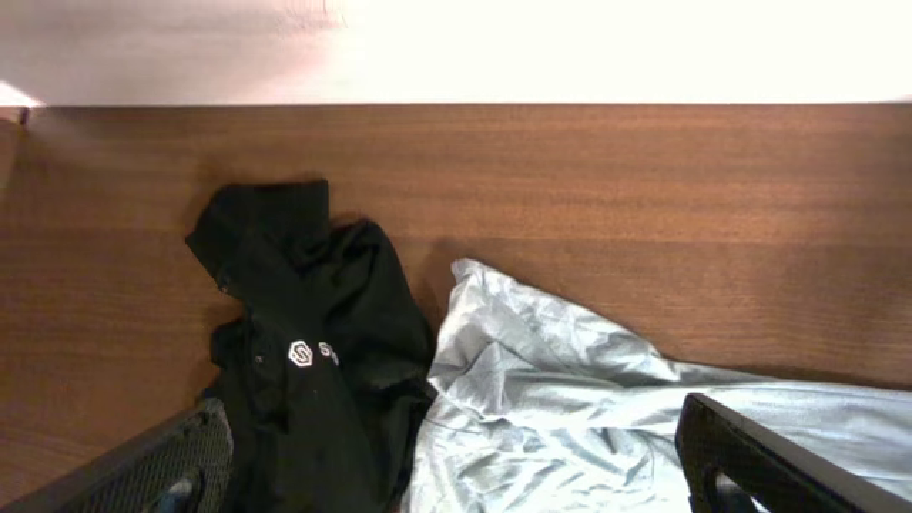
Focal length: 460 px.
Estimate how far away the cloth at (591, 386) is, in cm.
39.3
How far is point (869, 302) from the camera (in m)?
0.417
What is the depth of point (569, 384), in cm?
38.9
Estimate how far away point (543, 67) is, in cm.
43.5
